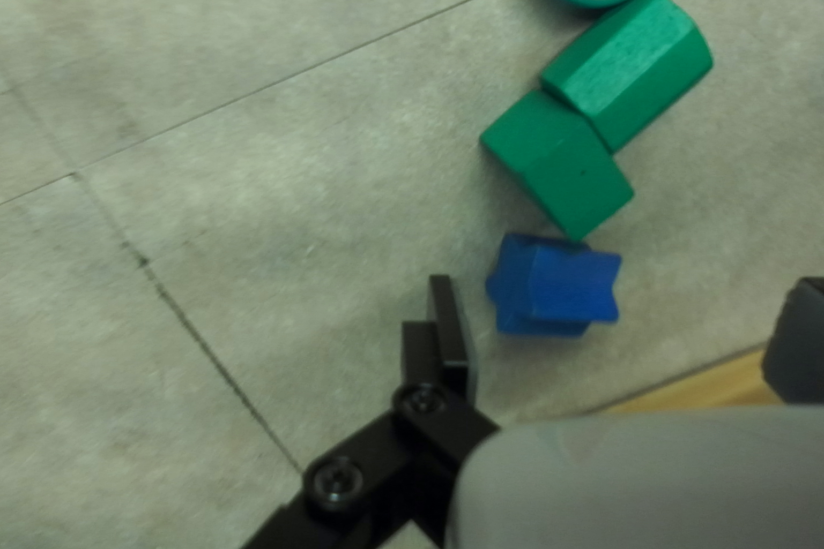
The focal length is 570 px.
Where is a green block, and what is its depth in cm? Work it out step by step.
Position in the image: (635, 62)
Edge pixels: (593, 25), (665, 109)
Span in the image = √((665 - 593)² + (109 - 25)²) = 111 px
Real span ≈ 3.6 cm
Depth = focal length · real span / span in the image = 570 · 3.6 / 111 = 18.5 cm
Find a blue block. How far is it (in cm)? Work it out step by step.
Position in the image: (549, 283)
Edge pixels: (487, 282), (611, 289)
Span in the image = √((611 - 487)² + (289 - 282)²) = 124 px
Real span ≈ 5.0 cm
Depth = focal length · real span / span in the image = 570 · 5.0 / 124 = 23.0 cm
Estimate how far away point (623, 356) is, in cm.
30.7
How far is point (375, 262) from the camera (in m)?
0.237
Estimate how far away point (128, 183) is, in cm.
19.7
